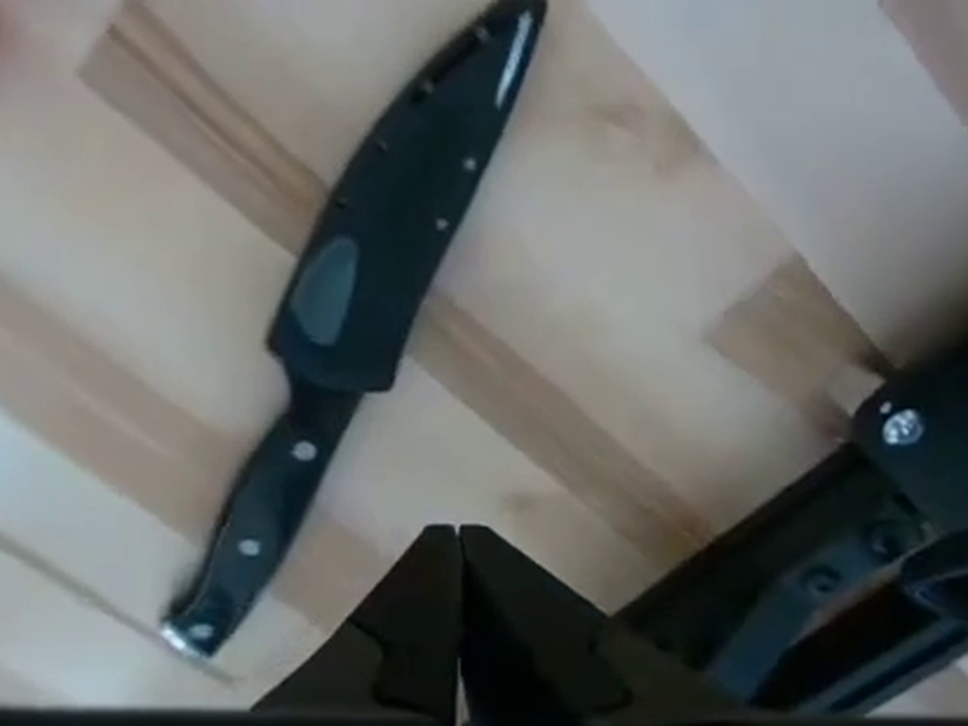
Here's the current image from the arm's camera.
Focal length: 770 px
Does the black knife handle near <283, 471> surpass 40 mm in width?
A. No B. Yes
A
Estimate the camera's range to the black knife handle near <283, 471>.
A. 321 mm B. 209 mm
B
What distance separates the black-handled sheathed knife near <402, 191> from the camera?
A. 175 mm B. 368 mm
A
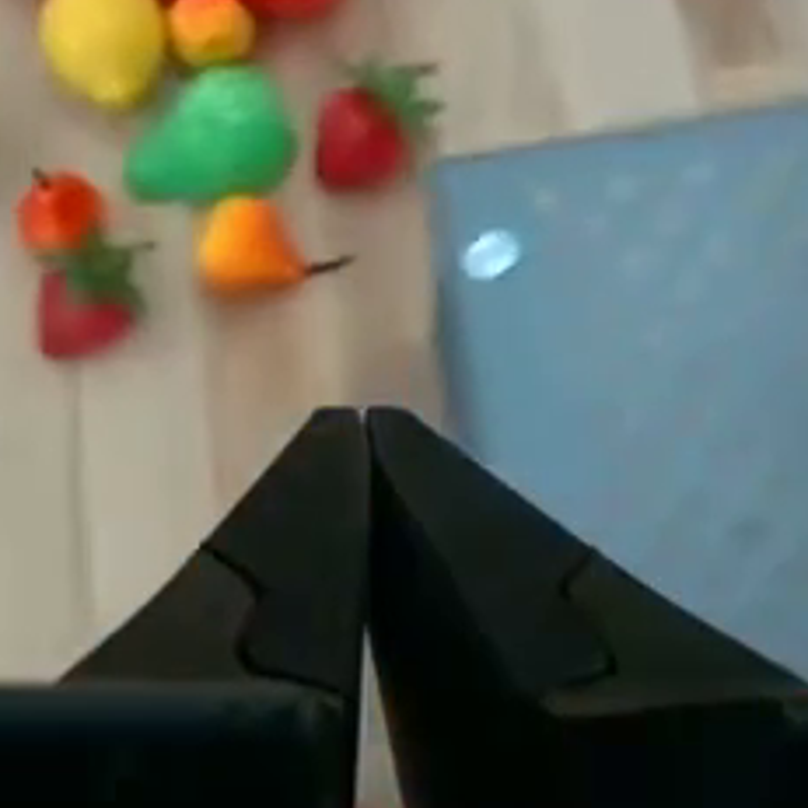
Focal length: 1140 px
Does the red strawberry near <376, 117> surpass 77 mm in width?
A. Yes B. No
B
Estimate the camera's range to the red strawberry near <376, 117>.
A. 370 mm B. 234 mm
A
